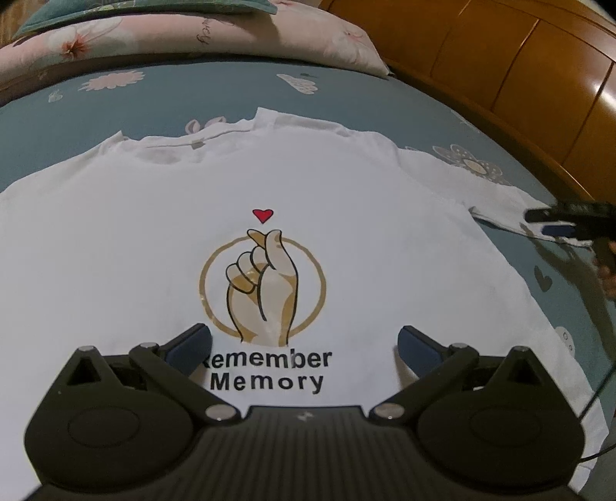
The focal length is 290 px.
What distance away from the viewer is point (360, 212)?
234 mm

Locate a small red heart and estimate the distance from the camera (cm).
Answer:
(263, 215), 20.8 cm

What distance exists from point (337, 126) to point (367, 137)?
41 mm

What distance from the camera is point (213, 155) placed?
0.25 m

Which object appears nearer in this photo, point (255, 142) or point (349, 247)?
point (349, 247)

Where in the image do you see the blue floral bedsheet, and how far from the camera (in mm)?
[161,96], 350 mm

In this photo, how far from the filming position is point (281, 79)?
0.49 metres

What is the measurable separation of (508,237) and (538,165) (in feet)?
1.53

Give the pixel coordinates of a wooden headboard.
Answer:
(519, 69)

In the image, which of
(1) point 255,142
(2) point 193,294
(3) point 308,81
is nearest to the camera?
(2) point 193,294

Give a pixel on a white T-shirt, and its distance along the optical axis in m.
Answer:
[346,215], 0.227 m

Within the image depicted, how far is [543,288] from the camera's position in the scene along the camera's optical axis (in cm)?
23.3

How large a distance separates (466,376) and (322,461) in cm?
5.8

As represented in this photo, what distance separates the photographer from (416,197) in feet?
0.89

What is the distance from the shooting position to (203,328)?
12.7 cm

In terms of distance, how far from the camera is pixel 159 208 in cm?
19.1

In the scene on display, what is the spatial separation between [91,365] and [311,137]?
0.30 metres

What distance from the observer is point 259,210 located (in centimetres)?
21.0

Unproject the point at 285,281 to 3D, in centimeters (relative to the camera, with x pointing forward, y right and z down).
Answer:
(17.3, -1.2, 1.3)

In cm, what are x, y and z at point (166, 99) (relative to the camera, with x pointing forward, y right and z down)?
(34.1, -20.6, -23.9)

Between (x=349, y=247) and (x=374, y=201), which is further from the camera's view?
(x=374, y=201)
